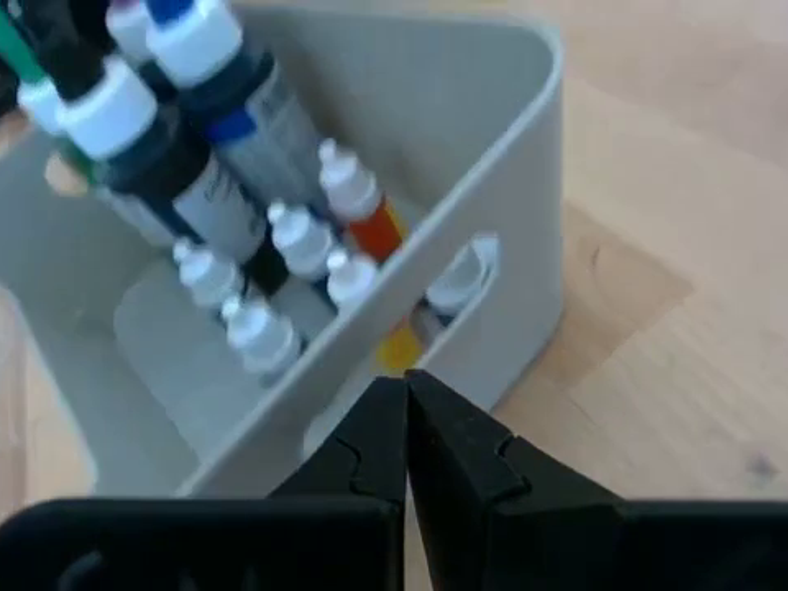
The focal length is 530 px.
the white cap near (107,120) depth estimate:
15.1 centimetres
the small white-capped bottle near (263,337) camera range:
16.5 centimetres
